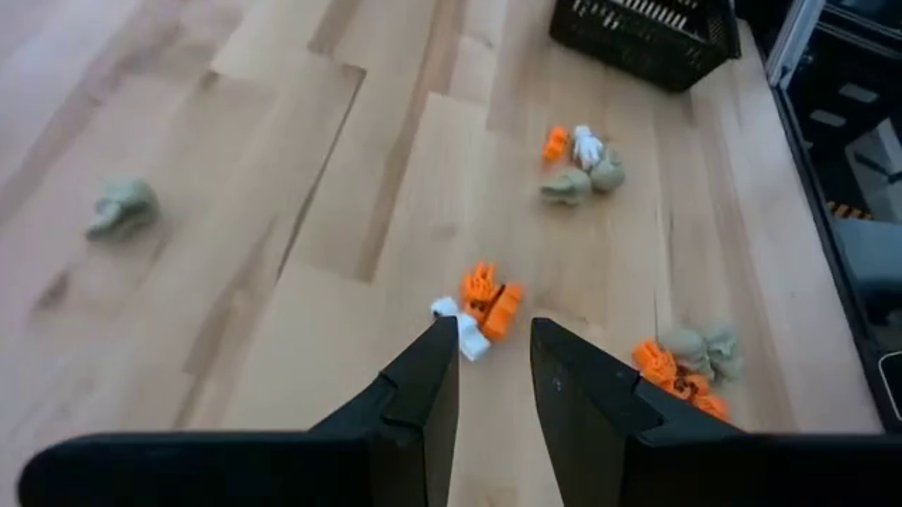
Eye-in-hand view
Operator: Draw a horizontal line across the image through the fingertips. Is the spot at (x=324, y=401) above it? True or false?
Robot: False.
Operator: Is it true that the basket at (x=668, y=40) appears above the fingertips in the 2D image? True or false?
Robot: True.
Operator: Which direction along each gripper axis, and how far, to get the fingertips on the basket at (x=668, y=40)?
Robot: Right by 155 mm, up by 94 mm, forward by 293 mm.
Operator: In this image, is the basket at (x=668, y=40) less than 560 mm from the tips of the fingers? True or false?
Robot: True.
